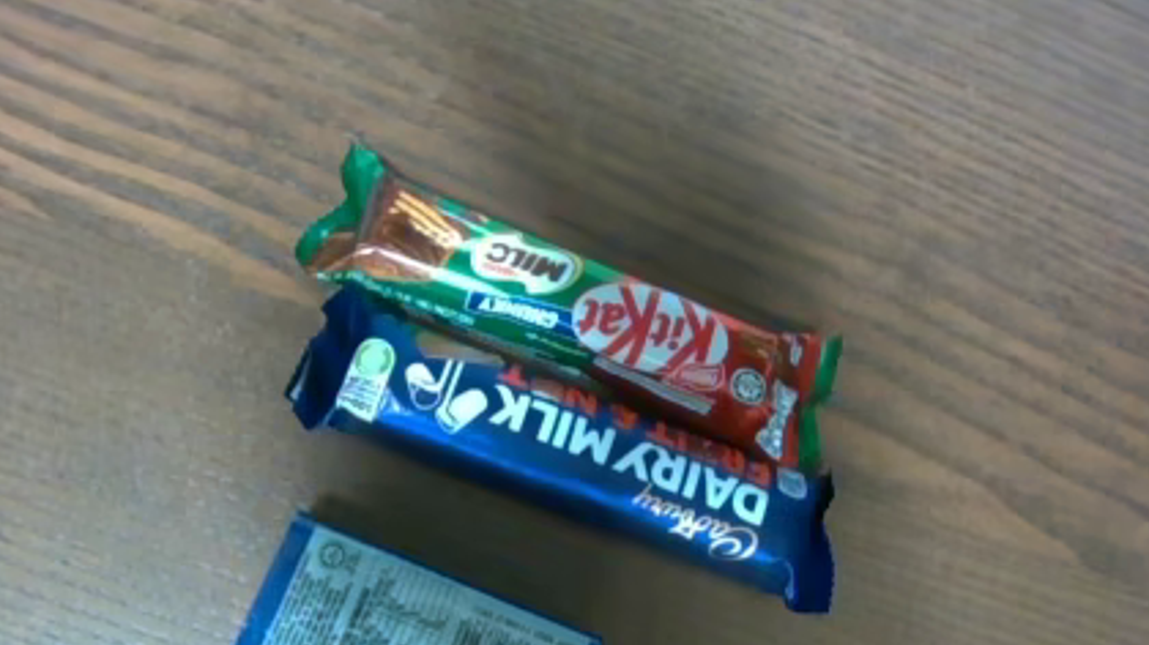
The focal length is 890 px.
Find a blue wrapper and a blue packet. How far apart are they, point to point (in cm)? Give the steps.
Blue wrapper: pixel (496, 422), depth ~ 21.5 cm
Blue packet: pixel (373, 640), depth ~ 19.5 cm
Offset in the image plane ~ 5.6 cm
Depth offset = 21.5 - 19.5 = 2.0 cm
Distance = sqrt(offset in the image plane**2 + depth offset**2) = sqrt(5.6**2 + 2.0**2) = 5.9 cm
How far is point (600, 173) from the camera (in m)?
0.252
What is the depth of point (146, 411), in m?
0.220
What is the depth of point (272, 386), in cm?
22.6
